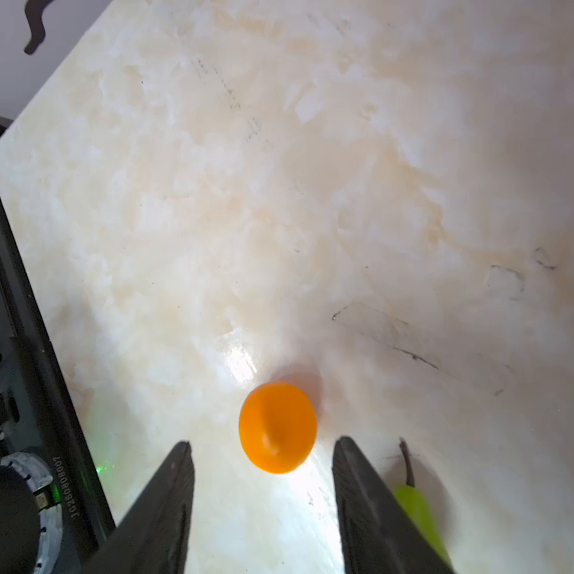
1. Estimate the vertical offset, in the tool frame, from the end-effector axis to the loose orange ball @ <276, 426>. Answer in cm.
2.1 cm down.
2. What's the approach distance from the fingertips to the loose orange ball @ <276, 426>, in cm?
2.6 cm.
